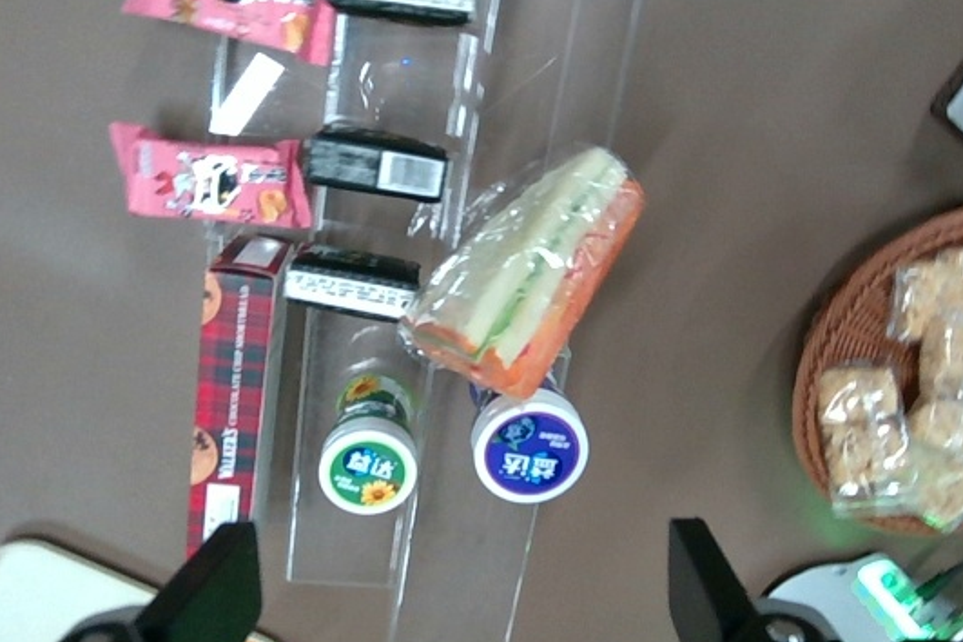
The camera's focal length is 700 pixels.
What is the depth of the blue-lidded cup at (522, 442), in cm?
33.2
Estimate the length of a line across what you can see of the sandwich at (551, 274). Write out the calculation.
Physical span ~ 6.4 cm
Edges: (480, 230), (590, 299)
Span in the image = sqrt((590 - 480)**2 + (299 - 230)**2) = 130 px
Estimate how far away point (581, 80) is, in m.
0.503
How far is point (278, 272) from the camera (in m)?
0.423
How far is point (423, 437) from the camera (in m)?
0.553
